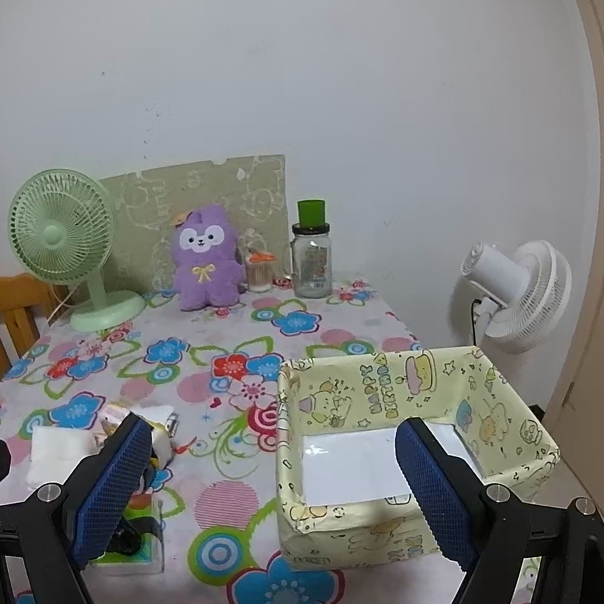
### If this photo were mirrored left-to-right, would the green lid at (310,211) then appear to the left of the green desk fan at (62,213)?
Yes

### In this photo, which way should my eyes move to go from the white fan at (525,286) to the green desk fan at (62,213), right or left?
Left

### As a diptych made by cutting this image in two, which panel omits the part of the yellow paper-covered box at (457,387), left or right?
Left

